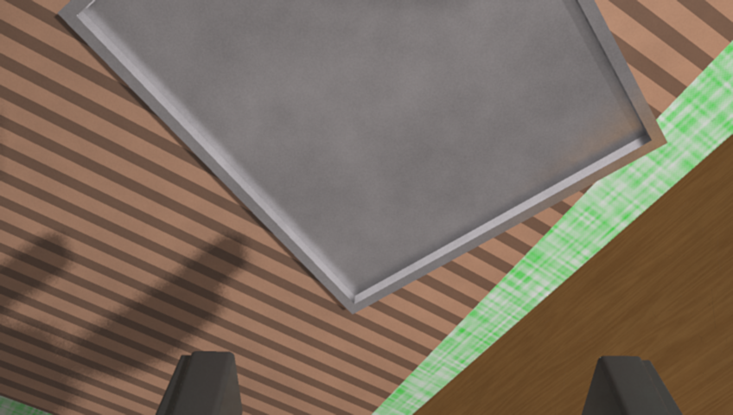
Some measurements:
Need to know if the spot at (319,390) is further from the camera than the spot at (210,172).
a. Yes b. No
a
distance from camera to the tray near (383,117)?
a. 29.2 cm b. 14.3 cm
a
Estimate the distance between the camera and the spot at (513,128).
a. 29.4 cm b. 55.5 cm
a
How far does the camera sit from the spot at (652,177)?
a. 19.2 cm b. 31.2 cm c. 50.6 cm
b
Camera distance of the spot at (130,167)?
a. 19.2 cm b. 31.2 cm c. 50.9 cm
b
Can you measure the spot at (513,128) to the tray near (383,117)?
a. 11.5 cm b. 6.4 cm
b
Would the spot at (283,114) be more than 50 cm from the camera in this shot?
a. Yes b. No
b
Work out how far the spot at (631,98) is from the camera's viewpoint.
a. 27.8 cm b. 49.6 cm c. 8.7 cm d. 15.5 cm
a
